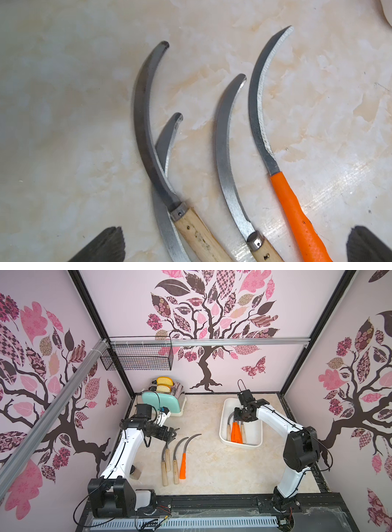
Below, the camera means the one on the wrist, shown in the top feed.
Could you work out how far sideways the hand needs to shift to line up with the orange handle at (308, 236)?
3.1 inches to the right
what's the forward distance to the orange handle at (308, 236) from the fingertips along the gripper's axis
4.3 inches
